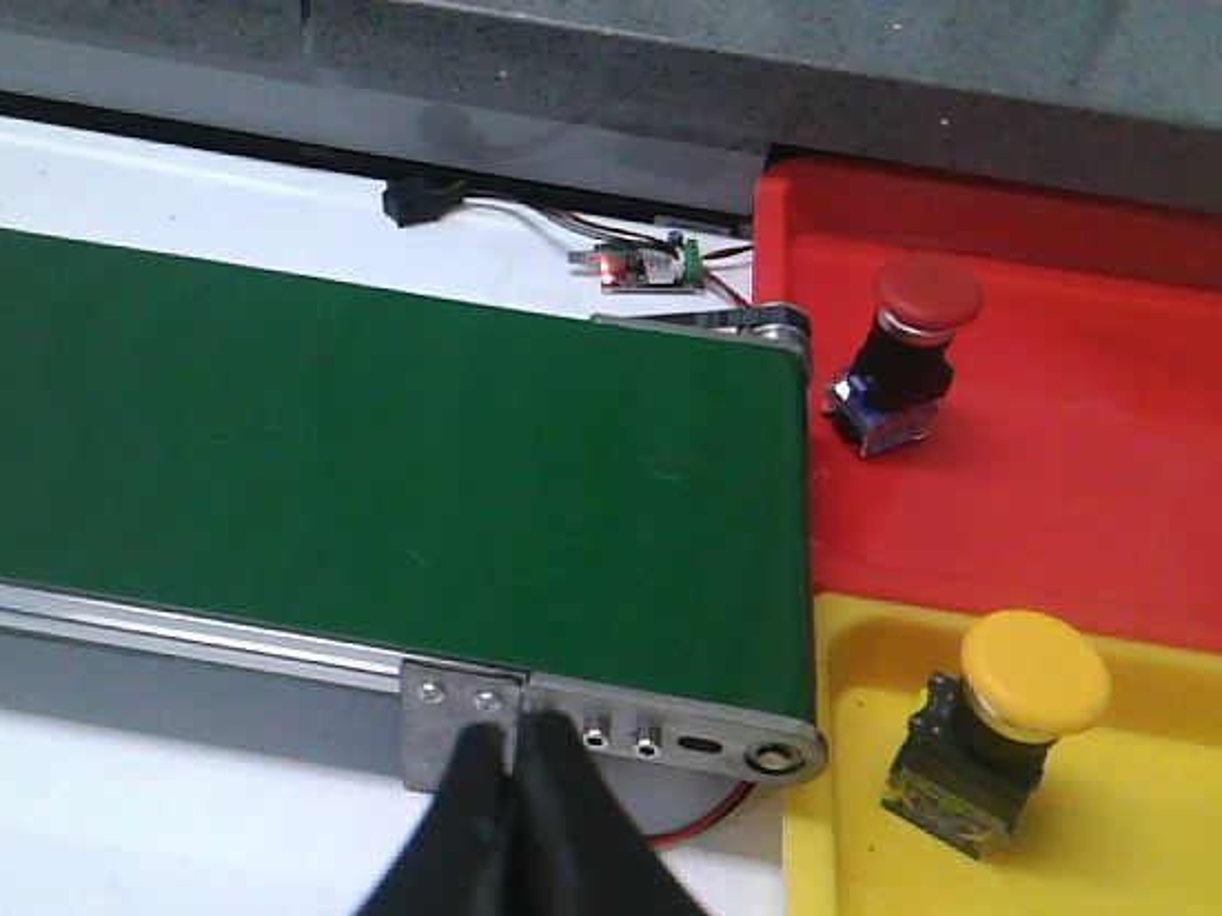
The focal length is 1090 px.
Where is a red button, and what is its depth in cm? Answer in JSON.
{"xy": [928, 289], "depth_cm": 39.0}
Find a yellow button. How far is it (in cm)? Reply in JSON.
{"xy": [1036, 675], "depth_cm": 28.6}
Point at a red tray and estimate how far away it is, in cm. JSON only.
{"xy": [1061, 493], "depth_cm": 43.4}
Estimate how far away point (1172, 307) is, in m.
0.514
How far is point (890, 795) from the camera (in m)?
0.339
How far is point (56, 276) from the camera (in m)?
0.381
